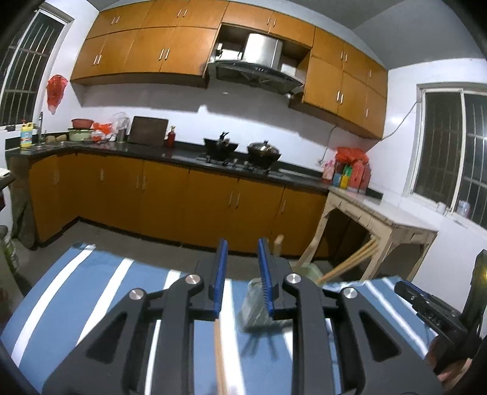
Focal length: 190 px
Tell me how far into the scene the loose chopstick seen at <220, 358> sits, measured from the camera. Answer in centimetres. It's about 24.2 centimetres away.
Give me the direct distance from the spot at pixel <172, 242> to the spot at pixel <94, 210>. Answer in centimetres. Somewhere around 84.6 centimetres.
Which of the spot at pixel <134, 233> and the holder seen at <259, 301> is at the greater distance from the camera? It would be the spot at pixel <134, 233>.
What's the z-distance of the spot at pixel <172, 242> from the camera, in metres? Looks like 1.570 metres.
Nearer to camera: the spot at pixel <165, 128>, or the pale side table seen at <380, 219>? The pale side table seen at <380, 219>.
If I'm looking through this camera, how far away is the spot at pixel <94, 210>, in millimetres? Depth: 1370 millimetres.
